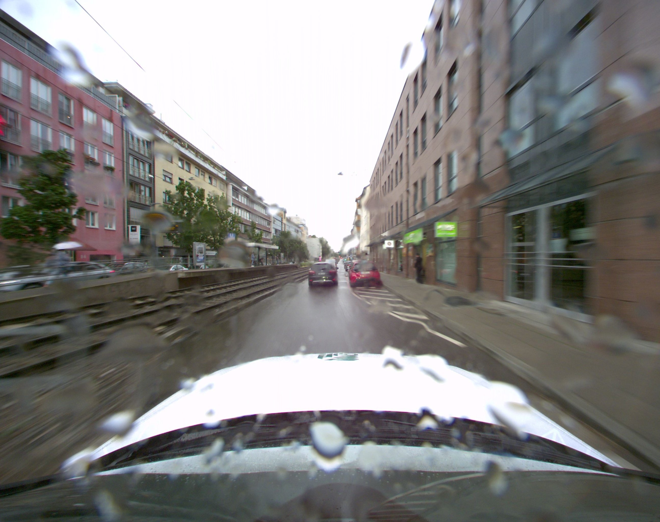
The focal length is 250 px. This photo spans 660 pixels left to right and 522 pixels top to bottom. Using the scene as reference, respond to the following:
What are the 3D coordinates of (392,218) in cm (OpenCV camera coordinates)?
(550, -387, 2341)

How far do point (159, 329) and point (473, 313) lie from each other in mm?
7660

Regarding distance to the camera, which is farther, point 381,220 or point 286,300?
point 381,220

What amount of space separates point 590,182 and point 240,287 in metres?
16.0

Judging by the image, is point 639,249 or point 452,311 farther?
point 452,311

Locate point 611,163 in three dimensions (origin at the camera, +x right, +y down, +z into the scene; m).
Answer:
(3.94, -1.35, 3.52)

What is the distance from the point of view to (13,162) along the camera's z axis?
6.41ft

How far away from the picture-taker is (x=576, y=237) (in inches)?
197

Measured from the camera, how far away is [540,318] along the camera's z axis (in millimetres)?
5301

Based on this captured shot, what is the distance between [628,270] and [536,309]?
87.8 inches

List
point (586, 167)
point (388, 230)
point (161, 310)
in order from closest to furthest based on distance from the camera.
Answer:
point (586, 167) < point (161, 310) < point (388, 230)

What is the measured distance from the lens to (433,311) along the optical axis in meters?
6.63

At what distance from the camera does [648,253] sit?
3856 millimetres

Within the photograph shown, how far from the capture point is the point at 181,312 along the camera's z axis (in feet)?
27.8

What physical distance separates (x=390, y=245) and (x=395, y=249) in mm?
661

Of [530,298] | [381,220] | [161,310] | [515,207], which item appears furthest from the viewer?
[381,220]

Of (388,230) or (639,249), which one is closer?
(639,249)

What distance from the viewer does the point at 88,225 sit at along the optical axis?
2181 cm

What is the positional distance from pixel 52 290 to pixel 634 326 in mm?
16558

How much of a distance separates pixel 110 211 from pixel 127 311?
2160cm

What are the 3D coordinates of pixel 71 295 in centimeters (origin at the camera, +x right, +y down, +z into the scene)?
(-989, 133, 926)

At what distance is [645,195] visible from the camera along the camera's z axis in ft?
12.8

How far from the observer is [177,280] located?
1519 centimetres
